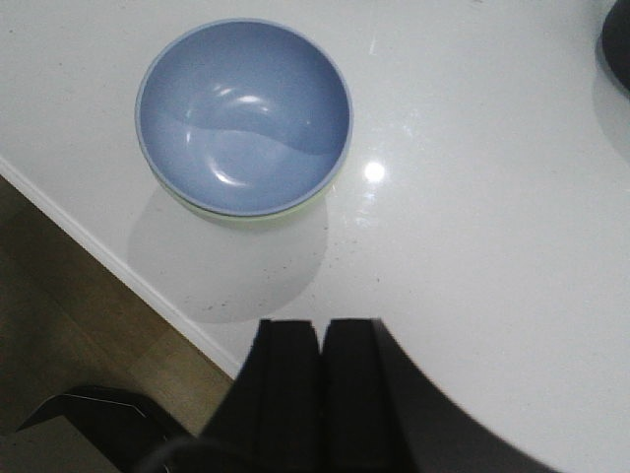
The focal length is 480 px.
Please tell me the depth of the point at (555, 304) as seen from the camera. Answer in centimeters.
33.7
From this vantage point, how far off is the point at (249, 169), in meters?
0.356
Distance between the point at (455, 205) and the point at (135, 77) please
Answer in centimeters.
28.1
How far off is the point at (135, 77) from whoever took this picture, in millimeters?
408
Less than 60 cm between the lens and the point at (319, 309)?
Yes.
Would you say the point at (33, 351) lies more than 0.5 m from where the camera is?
Yes.
